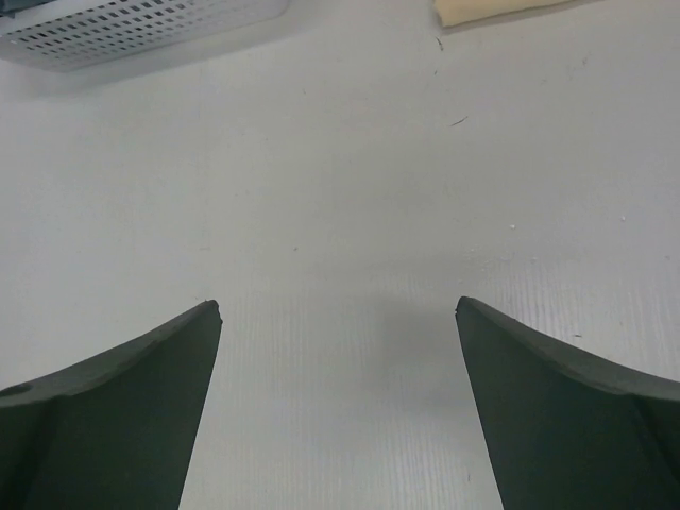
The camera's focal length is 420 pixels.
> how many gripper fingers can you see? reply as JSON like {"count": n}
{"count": 2}
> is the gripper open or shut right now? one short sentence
The gripper is open.
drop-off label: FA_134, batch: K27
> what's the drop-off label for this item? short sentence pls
The drop-off label is FA_134.
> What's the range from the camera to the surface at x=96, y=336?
about 0.374 m
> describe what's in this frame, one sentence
A pale, scuffed flat surface seen past dark gripper fingers, with part of a white perforated basket at the top left and the edge of a yellowish-tan item at the top right.
